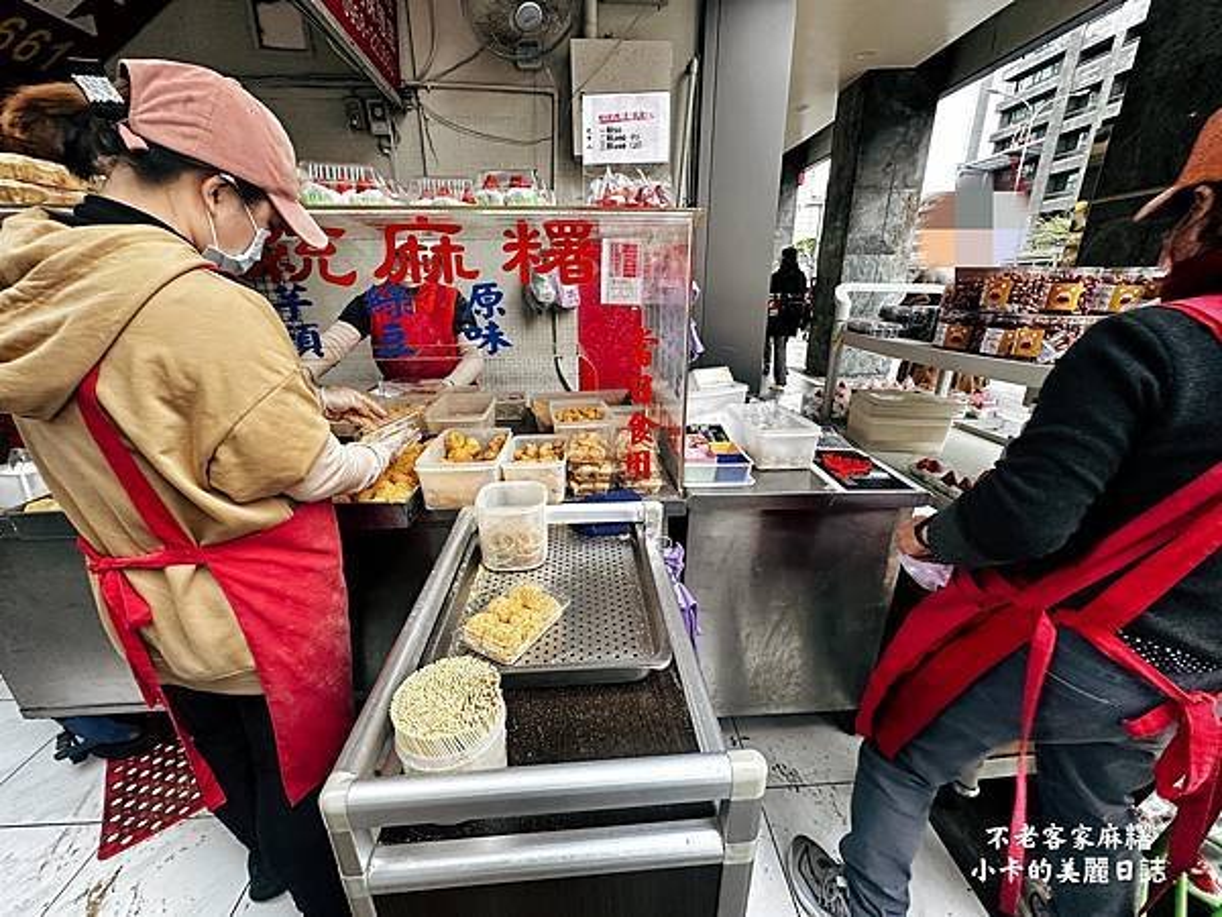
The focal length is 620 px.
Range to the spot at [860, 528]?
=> 141.5 centimeters
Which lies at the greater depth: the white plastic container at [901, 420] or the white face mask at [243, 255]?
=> The white plastic container
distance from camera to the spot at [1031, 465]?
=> 77.3 centimeters
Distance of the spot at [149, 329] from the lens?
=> 70.0 centimeters
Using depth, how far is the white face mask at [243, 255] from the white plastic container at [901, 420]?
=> 173.5 centimeters
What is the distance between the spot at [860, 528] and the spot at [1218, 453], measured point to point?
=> 73.4 centimeters
